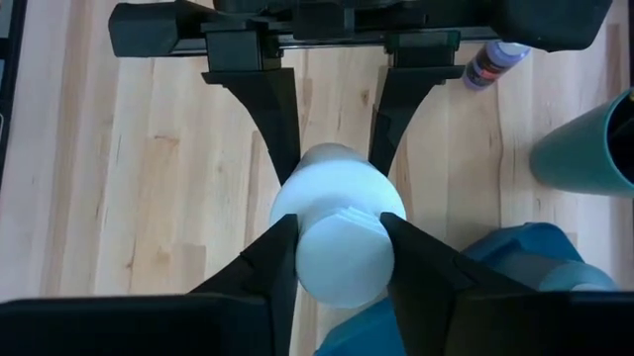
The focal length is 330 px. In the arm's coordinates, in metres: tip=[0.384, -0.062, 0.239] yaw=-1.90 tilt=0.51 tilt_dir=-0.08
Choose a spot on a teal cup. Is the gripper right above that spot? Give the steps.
Teal cup: at (581, 157)
Spot straight below the gripper: (346, 232)
Offset right in the picture ≈ 0.175 m
Offset up in the picture ≈ 0.051 m
Picture right, in the arm's axes = (cos(yaw), sin(yaw)) = (cos(-1.90), sin(-1.90)) = (-0.323, -0.946)
Picture up, in the arm's axes = (-sin(yaw), cos(yaw)) = (0.946, -0.323)
Move = offset right × picture right + offset up × picture up = 0.175 × (-0.323, -0.946) + 0.051 × (0.946, -0.323) = (-0.008, -0.182) m
Goal = tip + move = (0.384, -0.062) + (-0.008, -0.182) = (0.376, -0.244) m
Distance to move = √((-0.008)² + (-0.182)²) = 0.182 m
Lined up (within 0.02 m)? 0.182 ≥ 0.02, so no
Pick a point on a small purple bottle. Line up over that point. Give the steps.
Small purple bottle: at (500, 54)
Spot straight below the gripper: (346, 232)
Offset right in the picture ≈ 0.129 m
Offset up in the picture ≈ 0.148 m
Picture right, in the arm's axes = (cos(yaw), sin(yaw)) = (cos(-1.90), sin(-1.90)) = (-0.323, -0.946)
Picture up, in the arm's axes = (-sin(yaw), cos(yaw)) = (0.946, -0.323)
Move = offset right × picture right + offset up × picture up = 0.129 × (-0.323, -0.946) + 0.148 × (0.946, -0.323) = (0.098, -0.170) m
Goal = tip + move = (0.384, -0.062) + (0.098, -0.170) = (0.482, -0.232) m
Distance to move = √(0.098² + (-0.170)²) = 0.196 m
Lined up before moving (within 0.02 m)? 0.196 ≥ 0.02, so no
